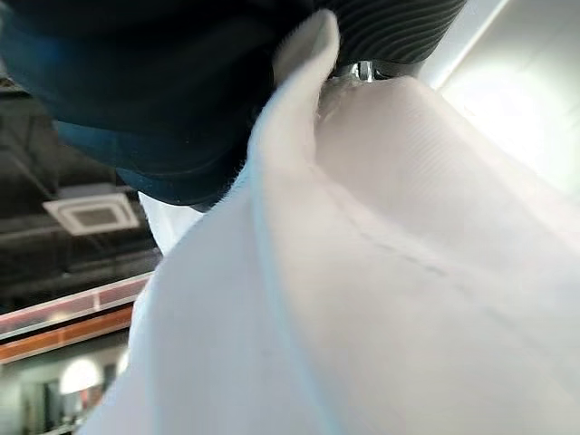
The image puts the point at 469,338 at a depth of 6 centimetres.
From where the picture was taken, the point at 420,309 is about 7 centimetres away.
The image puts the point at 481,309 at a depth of 7 centimetres.
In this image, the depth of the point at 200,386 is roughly 6 centimetres.
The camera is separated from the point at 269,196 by 6 centimetres.
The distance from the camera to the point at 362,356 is 6 centimetres.
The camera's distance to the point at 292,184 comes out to 6 centimetres.
